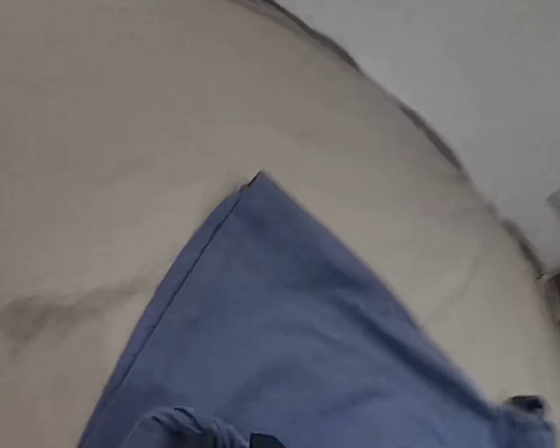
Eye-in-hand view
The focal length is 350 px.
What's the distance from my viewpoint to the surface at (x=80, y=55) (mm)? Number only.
287
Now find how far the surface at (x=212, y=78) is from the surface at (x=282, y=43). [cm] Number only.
37.1
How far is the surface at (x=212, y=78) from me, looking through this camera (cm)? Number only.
40.2
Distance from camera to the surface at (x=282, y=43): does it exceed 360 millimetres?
yes
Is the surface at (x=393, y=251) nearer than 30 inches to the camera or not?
yes
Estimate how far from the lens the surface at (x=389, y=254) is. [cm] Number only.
39.5
